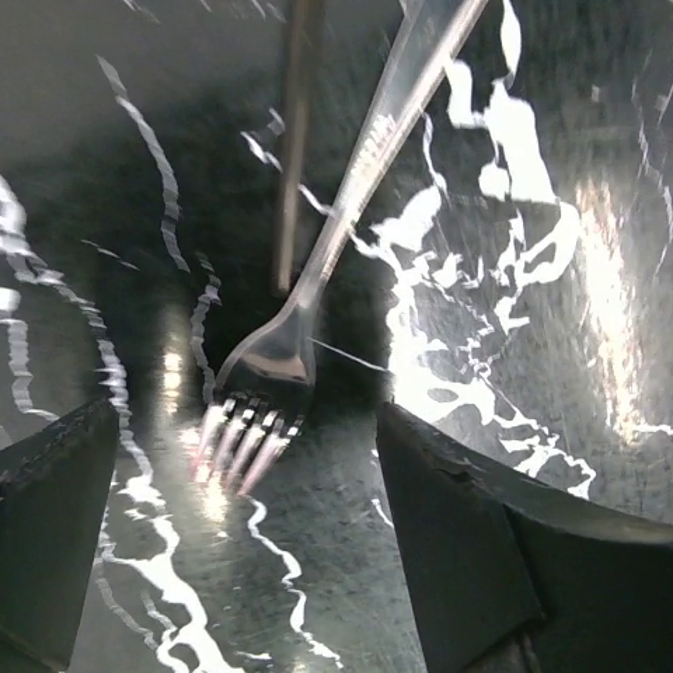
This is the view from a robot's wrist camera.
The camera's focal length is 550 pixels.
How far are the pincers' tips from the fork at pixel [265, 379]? Around 12 mm to the fork at pixel [265, 379].
